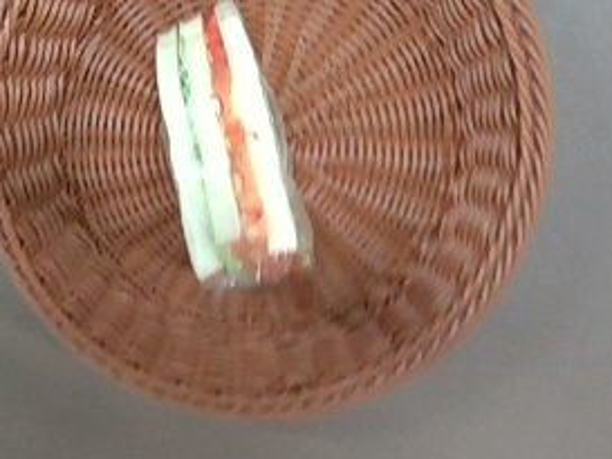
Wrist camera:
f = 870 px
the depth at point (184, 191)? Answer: roughly 0.403 m
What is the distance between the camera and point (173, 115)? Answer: roughly 0.430 m
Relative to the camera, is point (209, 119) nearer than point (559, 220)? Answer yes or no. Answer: yes
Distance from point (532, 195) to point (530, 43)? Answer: roughly 0.073 m
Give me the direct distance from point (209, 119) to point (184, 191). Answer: roughly 0.039 m
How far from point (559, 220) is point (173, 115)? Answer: roughly 0.228 m
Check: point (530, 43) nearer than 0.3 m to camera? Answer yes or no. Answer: no
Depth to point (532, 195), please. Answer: roughly 0.450 m
